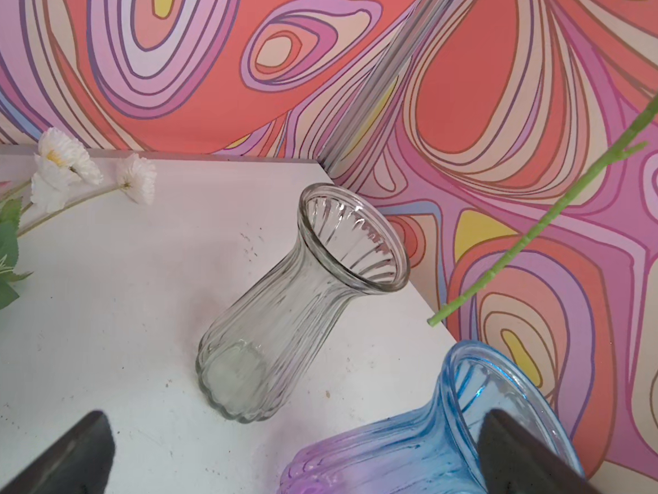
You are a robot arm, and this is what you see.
- TCP lateral offset to the blue-to-purple ribbed vase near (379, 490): 5.8 centimeters right
- the blue-to-purple ribbed vase distance along gripper axis: 8.7 centimeters
